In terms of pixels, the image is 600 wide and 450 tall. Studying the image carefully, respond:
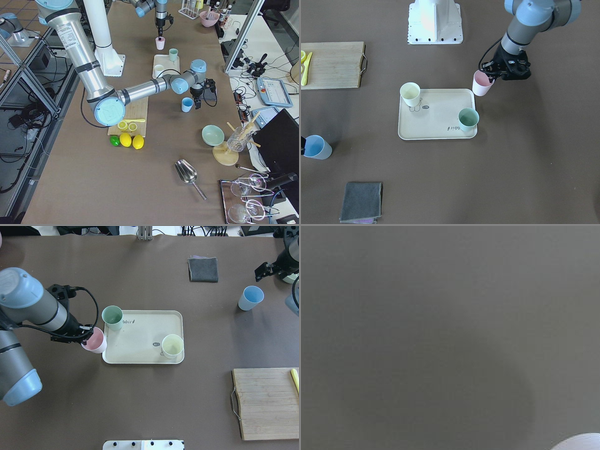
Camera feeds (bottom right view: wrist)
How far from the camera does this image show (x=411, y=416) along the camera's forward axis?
0.283 m

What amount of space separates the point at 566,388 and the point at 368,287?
0.135 m

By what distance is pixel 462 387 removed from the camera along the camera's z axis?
28.3cm

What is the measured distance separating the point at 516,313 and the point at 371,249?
0.095 meters

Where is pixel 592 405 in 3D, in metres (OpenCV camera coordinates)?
(0.089, 0.043, 0.284)

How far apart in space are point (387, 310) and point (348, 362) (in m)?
0.038

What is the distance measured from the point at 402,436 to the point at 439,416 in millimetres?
25

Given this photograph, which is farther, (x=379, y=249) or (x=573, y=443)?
(x=379, y=249)

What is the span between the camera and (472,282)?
0.923ft

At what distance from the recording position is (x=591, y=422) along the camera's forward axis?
0.933 ft

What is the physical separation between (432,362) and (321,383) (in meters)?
0.066

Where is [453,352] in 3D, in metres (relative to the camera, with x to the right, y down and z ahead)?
(0.002, 0.008, 0.282)

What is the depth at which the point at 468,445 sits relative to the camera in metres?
0.284

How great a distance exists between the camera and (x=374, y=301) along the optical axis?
0.281 m

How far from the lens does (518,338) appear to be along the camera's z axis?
0.283 metres

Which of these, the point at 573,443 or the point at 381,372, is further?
the point at 381,372

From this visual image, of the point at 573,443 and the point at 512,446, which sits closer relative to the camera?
the point at 573,443

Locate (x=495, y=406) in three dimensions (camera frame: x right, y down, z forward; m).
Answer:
(0.028, 0.042, 0.284)

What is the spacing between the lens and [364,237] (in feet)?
0.919

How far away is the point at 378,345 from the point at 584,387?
0.129 meters

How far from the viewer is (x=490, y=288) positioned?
282 millimetres
